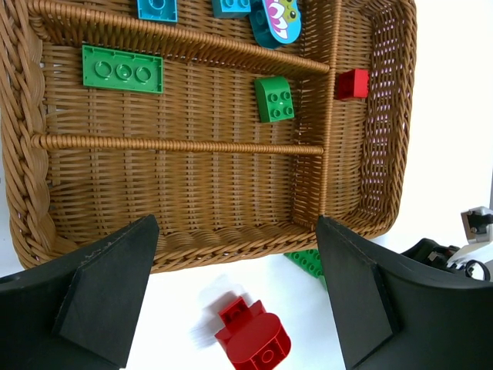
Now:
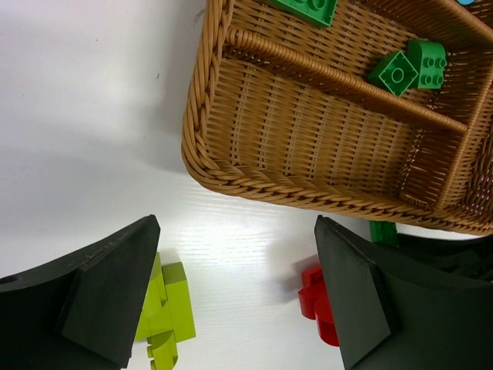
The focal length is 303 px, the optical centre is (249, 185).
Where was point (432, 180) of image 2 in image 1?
[311, 201]
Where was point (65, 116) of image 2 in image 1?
out of view
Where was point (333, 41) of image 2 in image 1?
[177, 101]
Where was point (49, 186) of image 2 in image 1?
out of view
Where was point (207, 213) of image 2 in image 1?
hidden
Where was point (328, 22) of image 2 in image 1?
[160, 90]
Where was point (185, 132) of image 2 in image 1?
[14, 241]
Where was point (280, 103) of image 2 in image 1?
[139, 172]
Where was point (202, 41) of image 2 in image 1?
[4, 156]
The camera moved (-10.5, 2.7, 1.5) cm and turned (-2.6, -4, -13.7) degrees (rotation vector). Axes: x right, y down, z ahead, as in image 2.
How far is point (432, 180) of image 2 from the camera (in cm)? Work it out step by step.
Same point in image 1: (311, 201)
Lens distortion: small
Without the rotation = (311, 201) rotated by (2.6, 4, 13.7) degrees = (329, 204)
Shift in x = 329 - 432 = -103 px
Pixels from centre = 329 - 249 = 80 px
Depth = (focal length · move right - pixels from centre · move ahead) / shift = (303 · (-10.5) - 80 · 1.5) / (-103) = (-3181.5 - 120) / (-103) = -3301.5 / (-103) = 32.1 cm
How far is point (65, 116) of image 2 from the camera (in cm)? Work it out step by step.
Same point in image 1: out of view, so can't triangulate
Estimated depth ≈ 22.1 cm
